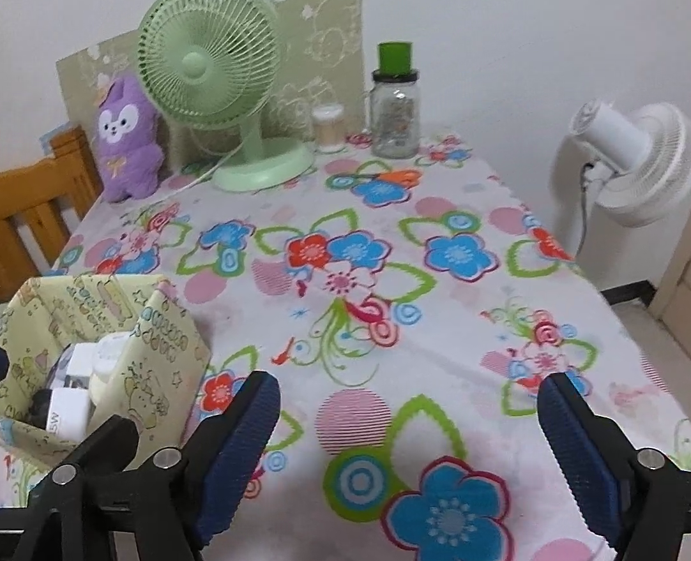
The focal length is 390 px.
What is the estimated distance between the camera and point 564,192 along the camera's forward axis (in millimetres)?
851

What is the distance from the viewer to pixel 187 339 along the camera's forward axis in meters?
0.301

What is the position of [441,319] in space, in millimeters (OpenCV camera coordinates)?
(86, 35, 346)

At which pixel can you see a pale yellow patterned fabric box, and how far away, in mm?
(156, 341), 256 mm

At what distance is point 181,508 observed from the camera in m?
0.066

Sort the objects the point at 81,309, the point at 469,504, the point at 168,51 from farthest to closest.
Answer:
the point at 168,51 → the point at 81,309 → the point at 469,504

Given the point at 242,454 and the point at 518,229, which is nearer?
the point at 242,454

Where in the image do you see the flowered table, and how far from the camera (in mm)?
[411,284], 385 mm

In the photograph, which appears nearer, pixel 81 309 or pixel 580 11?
pixel 81 309

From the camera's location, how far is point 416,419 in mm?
276

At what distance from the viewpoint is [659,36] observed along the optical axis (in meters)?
0.563

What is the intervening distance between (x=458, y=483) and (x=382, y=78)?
0.534m

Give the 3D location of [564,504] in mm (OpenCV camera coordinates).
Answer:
(141, 155, 204)

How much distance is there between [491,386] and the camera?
0.286 m

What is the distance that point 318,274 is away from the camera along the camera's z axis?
0.411m

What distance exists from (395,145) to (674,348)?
1.271 meters

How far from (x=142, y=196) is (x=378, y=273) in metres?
0.467

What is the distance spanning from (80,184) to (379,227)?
24.30 inches

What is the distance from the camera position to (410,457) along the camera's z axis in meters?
0.254
